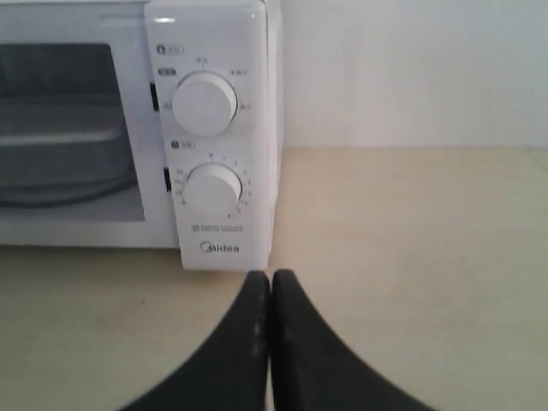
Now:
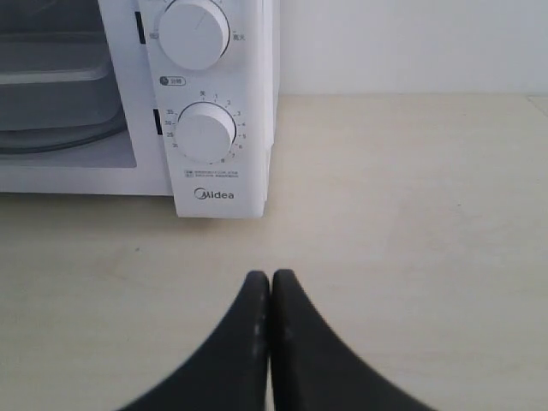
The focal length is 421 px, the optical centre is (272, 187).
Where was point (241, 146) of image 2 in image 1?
[246, 203]
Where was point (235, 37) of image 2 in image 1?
[242, 106]
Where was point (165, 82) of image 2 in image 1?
[176, 146]
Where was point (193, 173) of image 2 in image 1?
[199, 228]
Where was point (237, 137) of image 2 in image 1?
[243, 194]
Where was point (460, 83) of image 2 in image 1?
[454, 137]
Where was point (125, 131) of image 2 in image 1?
[135, 187]
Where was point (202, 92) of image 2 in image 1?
[210, 154]
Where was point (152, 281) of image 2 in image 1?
[158, 335]
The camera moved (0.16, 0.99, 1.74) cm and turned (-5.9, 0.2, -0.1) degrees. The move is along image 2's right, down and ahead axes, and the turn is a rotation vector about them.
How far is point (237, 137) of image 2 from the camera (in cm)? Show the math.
In image 1: (243, 194)
Lens distortion: small
With the camera's turn undone = (243, 194) rotated by (5.9, -0.2, 0.1) degrees = (241, 151)
Shift in y = 151 - 137 = 14 px
Pixels from centre = 151 - 187 = -36 px
Depth = (focal length × move down - pixels from centre × move ahead) / shift = (421 × 0.99 - (-36) × 1.74) / 14 = (416.79 - (-62.64)) / 14 = 479.43 / 14 = 34.2 cm
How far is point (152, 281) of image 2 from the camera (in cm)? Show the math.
In image 1: (158, 335)
Lens distortion: small
With the camera's turn undone = (158, 335) rotated by (5.9, -0.2, 0.1) degrees = (160, 288)
Shift in x = 160 - 152 = 8 px, too small to triangulate
Estimated depth ≈ 35.4 cm
